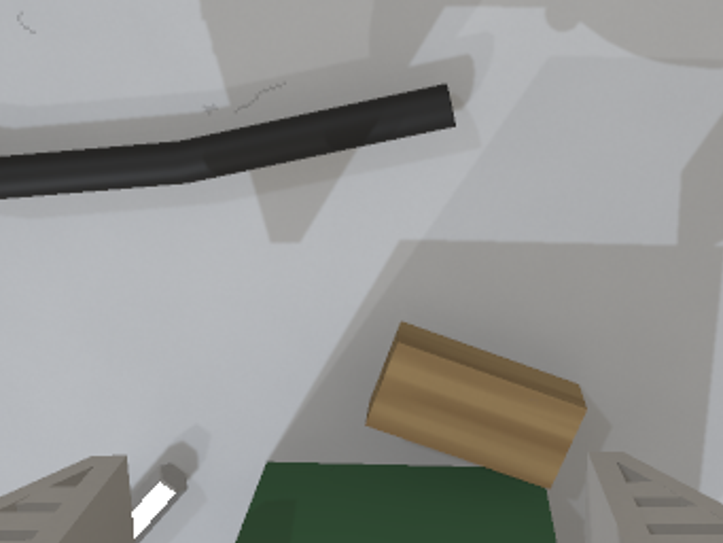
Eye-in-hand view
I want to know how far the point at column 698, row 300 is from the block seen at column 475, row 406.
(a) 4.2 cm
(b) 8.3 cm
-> (a)
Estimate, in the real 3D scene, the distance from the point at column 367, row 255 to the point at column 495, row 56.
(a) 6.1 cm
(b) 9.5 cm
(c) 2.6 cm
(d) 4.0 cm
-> (d)
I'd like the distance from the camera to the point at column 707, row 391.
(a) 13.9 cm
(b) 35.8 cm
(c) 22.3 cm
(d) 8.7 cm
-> (a)
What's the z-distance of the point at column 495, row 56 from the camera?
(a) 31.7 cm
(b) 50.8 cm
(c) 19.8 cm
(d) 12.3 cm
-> (d)
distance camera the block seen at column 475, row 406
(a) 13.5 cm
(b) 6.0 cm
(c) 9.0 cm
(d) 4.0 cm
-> (a)
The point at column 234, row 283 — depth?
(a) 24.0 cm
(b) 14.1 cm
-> (b)
